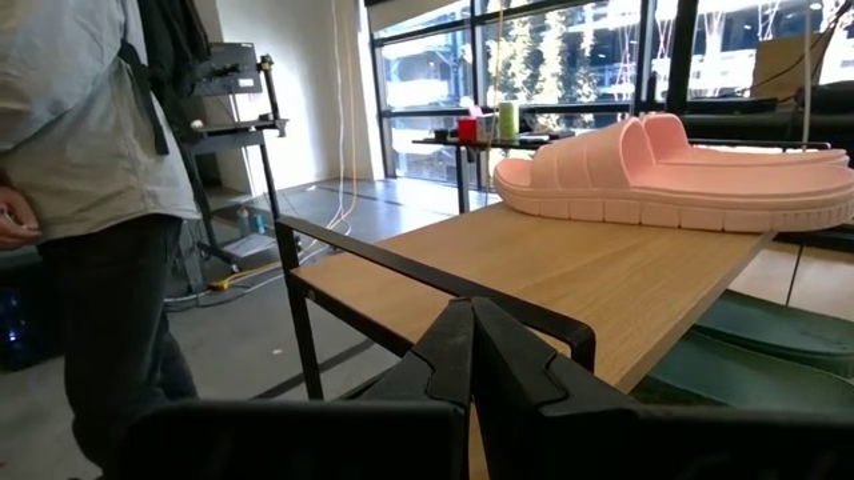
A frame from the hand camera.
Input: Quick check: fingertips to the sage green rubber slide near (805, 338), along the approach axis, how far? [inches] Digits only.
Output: 8.4
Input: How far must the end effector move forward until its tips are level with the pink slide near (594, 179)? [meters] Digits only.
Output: 0.192
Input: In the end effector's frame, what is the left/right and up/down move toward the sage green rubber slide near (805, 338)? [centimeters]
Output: 30.1 to the right and 14.0 down
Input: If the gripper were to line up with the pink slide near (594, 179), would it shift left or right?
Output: right
